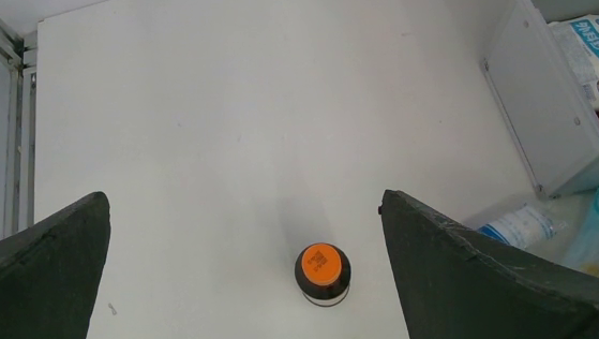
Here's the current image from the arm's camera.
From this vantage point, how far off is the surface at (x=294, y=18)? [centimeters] 54.6 centimeters
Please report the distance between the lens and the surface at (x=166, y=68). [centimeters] 53.6 centimeters
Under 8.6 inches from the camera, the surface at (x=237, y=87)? No
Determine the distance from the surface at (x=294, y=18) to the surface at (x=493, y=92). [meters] 0.234 meters
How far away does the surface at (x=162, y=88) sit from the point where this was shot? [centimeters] 52.6 centimeters
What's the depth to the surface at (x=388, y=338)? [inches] 16.2 inches
